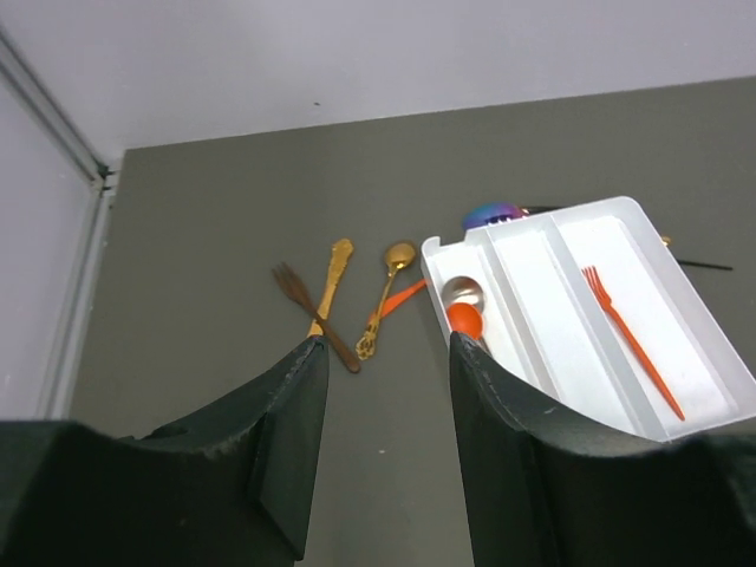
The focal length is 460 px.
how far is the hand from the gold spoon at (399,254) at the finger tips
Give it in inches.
Something like 16.0 inches.

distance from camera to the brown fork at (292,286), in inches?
21.3 inches from the camera.

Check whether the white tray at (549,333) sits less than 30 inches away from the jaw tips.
Yes

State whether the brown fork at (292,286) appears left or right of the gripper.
I'd say left.

